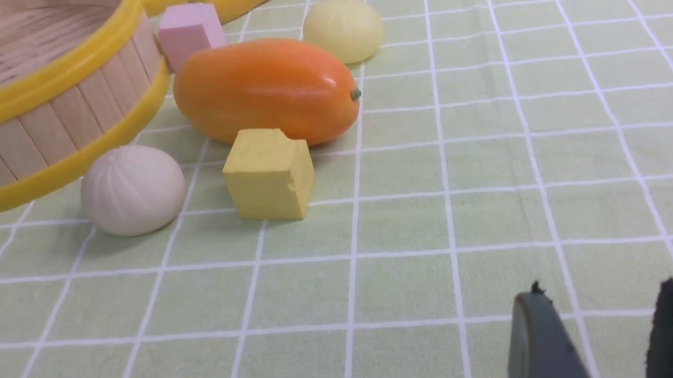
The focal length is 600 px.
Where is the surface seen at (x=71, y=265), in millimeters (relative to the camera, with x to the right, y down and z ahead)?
(-137, 40, 320)

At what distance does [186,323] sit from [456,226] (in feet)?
0.44

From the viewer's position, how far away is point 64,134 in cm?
35.6

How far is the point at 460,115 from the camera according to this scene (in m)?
0.35

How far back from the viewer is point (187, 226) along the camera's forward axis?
32.5 centimetres

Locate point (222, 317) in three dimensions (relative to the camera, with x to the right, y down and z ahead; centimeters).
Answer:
(-5.2, 5.9, 27.8)

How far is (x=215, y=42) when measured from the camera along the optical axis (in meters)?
0.43

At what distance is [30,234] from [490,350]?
25.7 centimetres

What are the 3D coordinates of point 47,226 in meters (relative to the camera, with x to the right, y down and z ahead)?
(-0.162, 0.021, 0.346)

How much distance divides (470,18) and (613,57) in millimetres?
107

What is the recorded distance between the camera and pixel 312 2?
492 millimetres

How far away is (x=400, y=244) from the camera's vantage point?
0.29 meters

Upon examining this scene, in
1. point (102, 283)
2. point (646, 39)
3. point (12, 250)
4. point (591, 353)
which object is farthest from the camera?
point (646, 39)

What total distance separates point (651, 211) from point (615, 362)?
0.277 feet

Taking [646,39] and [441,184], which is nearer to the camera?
[441,184]

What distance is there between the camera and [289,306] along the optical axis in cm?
27.5

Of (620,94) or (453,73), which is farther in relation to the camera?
(453,73)

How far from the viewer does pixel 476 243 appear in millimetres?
280

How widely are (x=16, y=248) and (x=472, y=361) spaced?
251mm

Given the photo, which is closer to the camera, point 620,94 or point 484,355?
point 484,355

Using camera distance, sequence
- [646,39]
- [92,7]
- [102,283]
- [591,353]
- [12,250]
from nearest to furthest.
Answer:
1. [591,353]
2. [102,283]
3. [12,250]
4. [646,39]
5. [92,7]

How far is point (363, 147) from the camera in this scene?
34.6 cm

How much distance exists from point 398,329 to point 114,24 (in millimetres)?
256
